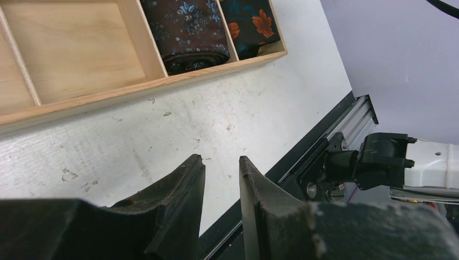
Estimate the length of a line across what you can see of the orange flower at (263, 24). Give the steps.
True size ≈ 3.7 cm
Edge pixels: (255, 16), (273, 34)
Apparent size = √((273 − 255)² + (34 − 16)²) = 25 px
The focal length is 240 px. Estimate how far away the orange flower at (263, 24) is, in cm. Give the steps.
Distance from the camera = focal length × true size / apparent size = 240 × 3.7 / 25 = 35.5 cm
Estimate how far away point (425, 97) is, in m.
0.568
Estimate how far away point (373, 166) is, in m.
0.380
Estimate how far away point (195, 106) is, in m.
0.319
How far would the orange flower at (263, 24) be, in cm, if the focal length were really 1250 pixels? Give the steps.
Distance from the camera = focal length × true size / apparent size = 1250 × 3.7 / 25 = 185.0 cm
